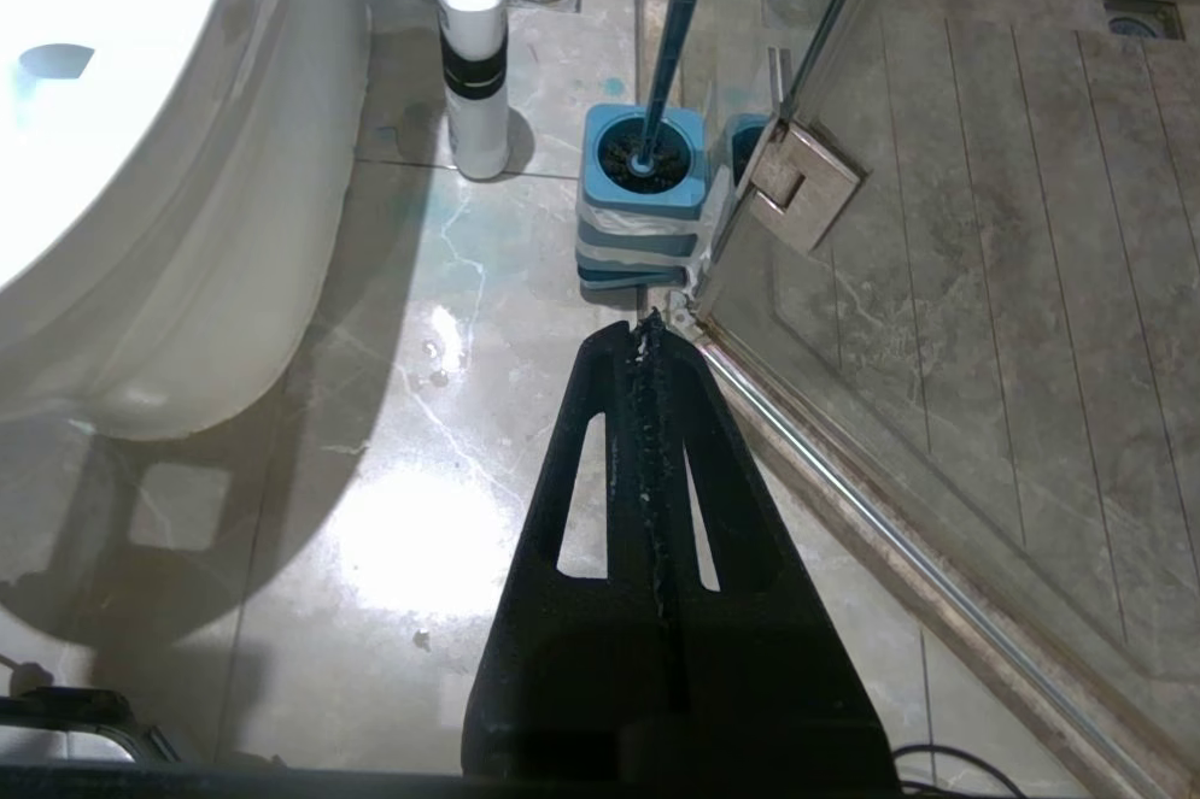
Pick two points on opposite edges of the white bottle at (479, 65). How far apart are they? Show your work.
Real size ≈ 5.4 cm
Edges: (443, 67), (506, 64)
Size in pixels = √((506 − 443)² + (67 − 64)²) = 63 px
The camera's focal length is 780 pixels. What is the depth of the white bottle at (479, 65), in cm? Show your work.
Distance from the camera = focal length × real size ÷ size in pixels = 780 × 5.4 ÷ 63 = 66.9 cm
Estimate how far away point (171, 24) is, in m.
0.380
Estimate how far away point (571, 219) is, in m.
0.801
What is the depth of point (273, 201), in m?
0.603
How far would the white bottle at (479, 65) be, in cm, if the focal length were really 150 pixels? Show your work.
Distance from the camera = focal length × real size ÷ size in pixels = 150 × 5.4 ÷ 63 = 12.9 cm
